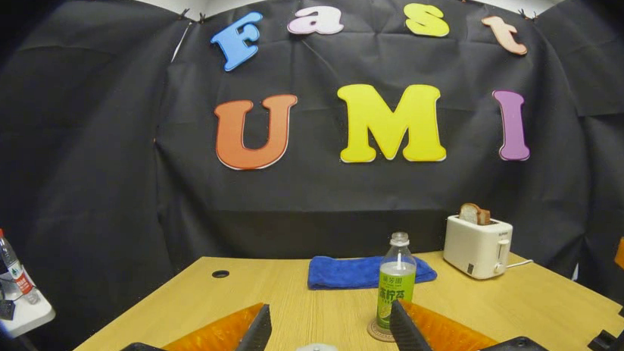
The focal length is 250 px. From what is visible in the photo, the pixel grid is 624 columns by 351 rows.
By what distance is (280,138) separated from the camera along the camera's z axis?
76.7 cm

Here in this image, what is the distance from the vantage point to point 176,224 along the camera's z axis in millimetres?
780

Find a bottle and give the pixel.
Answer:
[12, 271]

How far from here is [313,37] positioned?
775 mm

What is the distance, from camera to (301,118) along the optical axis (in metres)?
0.764

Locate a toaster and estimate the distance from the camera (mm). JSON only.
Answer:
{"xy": [475, 246], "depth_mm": 458}

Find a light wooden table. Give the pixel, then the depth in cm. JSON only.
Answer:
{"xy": [522, 302], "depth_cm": 29.3}

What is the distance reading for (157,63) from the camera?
0.769 m

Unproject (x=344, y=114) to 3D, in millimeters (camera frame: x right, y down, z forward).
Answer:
(97, -218, 734)

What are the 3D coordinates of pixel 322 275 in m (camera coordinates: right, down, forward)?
(0.023, 0.273, 0.539)

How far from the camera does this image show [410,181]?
2.215ft

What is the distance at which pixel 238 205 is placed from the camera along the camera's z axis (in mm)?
756

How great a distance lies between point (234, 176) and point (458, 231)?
0.706 metres

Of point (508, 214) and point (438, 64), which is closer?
point (508, 214)

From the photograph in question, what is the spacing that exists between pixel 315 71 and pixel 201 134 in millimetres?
467

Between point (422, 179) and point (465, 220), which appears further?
point (422, 179)

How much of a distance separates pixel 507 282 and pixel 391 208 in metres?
0.417

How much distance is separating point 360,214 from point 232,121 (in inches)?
22.01

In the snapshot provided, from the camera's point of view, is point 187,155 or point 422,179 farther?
point 187,155

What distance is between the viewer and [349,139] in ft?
2.371
